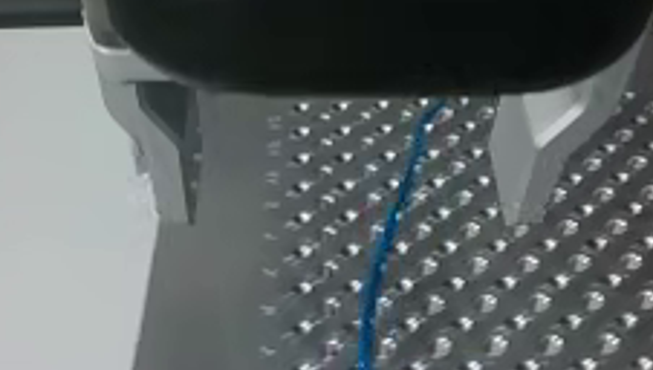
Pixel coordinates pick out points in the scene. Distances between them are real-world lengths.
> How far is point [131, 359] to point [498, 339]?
Roughly 13.9 cm
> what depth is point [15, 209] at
Roughly 41.0 cm
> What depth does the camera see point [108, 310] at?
Roughly 35.8 cm
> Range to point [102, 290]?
Roughly 36.8 cm
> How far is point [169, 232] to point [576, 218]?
Roughly 17.3 cm
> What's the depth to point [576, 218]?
Roughly 37.6 cm
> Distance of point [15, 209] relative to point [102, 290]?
Roughly 7.5 cm
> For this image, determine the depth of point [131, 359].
Roughly 33.6 cm
